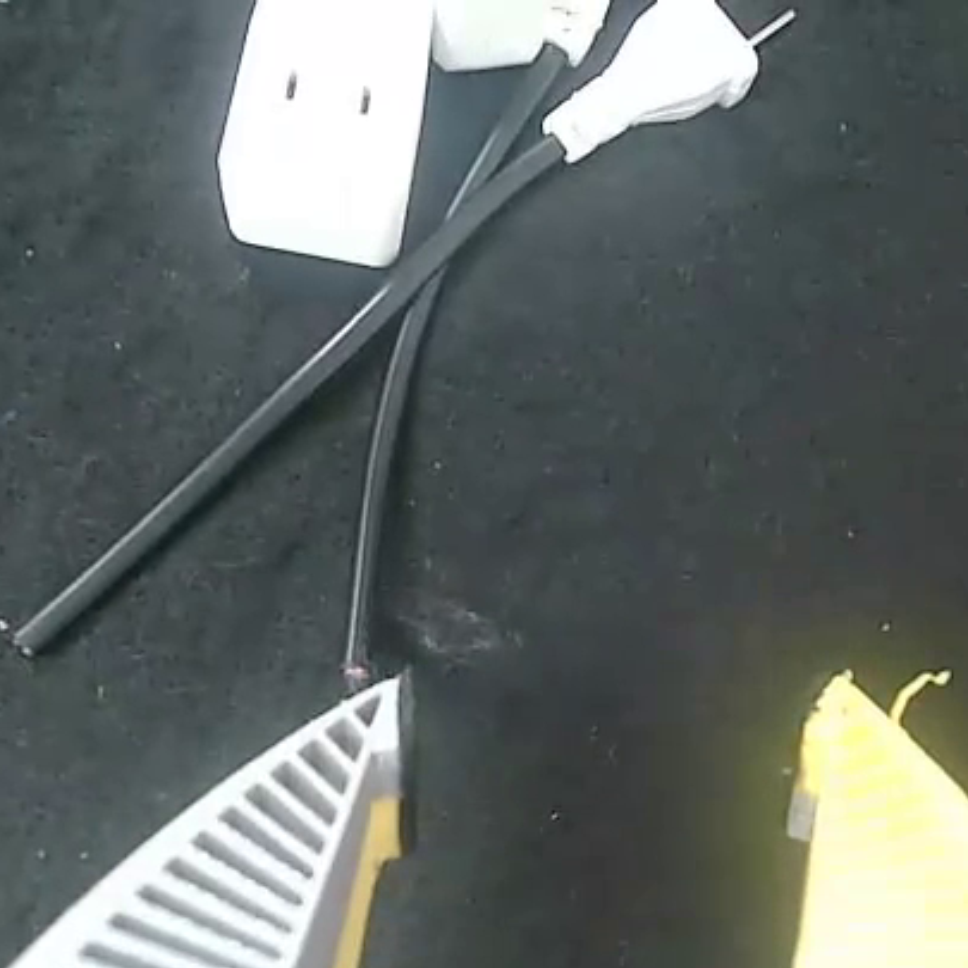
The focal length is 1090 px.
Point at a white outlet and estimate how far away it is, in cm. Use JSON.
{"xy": [331, 123], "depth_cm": 17.0}
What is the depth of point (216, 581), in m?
0.175
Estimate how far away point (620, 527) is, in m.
0.188
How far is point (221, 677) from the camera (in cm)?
17.2
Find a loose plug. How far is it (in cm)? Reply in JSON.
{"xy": [663, 58], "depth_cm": 20.2}
